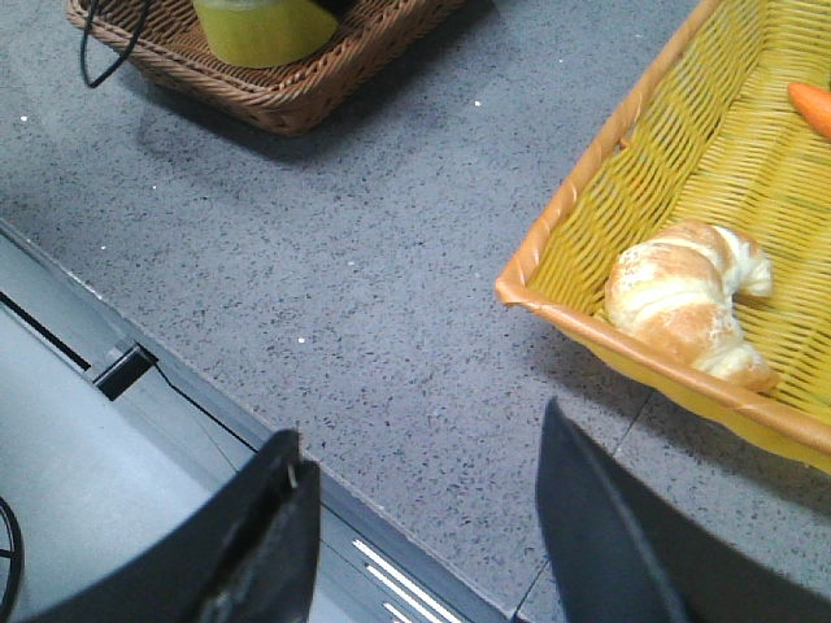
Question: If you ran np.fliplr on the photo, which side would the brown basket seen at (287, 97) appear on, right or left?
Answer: right

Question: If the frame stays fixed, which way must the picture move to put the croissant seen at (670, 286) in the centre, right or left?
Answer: left

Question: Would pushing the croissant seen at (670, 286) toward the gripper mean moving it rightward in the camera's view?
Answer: no

